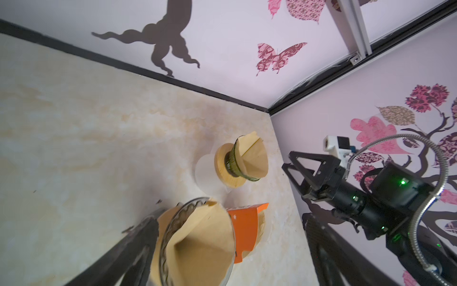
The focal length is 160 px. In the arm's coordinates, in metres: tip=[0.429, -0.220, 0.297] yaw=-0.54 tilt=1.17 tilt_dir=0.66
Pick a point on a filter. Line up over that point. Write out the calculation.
Filter: pixel (252, 158)
Spot straight below the gripper: (121, 239)
Error right in the image ≈ 0.193 m
Error up in the image ≈ 0.149 m
Image right, in the arm's axes = (cos(yaw), sin(yaw)) = (cos(-0.54), sin(-0.54)) = (0.858, -0.514)
Image up, in the arm's axes = (-sin(yaw), cos(yaw)) = (0.514, 0.858)
Move = error right × image right + error up × image up = 0.193 × (0.858, -0.514) + 0.149 × (0.514, 0.858) = (0.242, 0.029) m
Target = tip + move = (0.429, -0.220) + (0.242, 0.029) = (0.671, -0.191) m
Length of the move = √(0.242² + 0.029²) = 0.244 m
Lined up already (within 0.02 m)? 0.244 ≥ 0.02, so no
